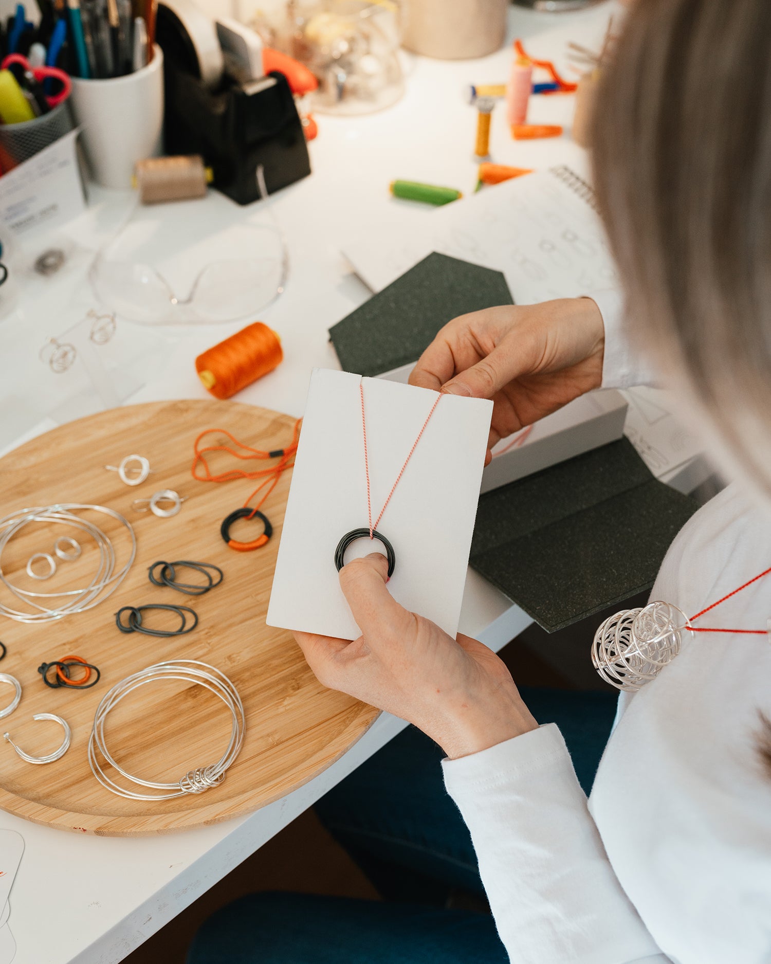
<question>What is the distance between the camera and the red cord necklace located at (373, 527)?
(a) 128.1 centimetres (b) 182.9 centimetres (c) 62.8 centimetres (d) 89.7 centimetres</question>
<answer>(c) 62.8 centimetres</answer>
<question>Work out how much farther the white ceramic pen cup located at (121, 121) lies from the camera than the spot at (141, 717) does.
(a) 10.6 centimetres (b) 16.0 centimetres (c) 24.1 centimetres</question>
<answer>(c) 24.1 centimetres</answer>
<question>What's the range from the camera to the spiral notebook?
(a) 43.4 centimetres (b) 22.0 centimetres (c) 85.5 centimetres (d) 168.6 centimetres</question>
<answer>(c) 85.5 centimetres</answer>
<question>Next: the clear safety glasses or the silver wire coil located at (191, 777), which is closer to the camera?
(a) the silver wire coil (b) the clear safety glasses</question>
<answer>(a) the silver wire coil</answer>
